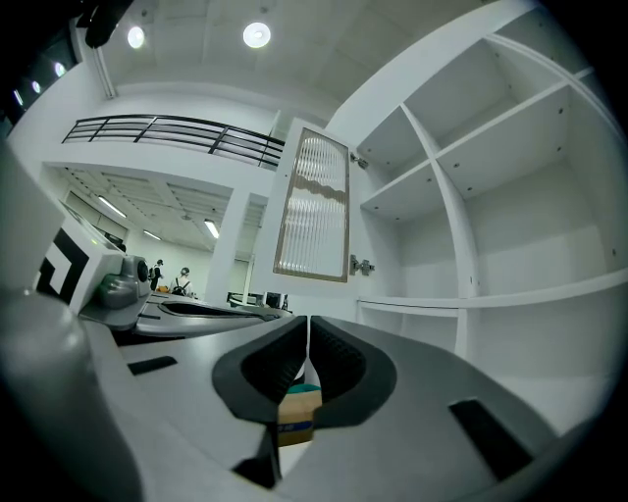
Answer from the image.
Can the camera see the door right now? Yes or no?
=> yes
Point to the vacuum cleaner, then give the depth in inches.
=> not in view
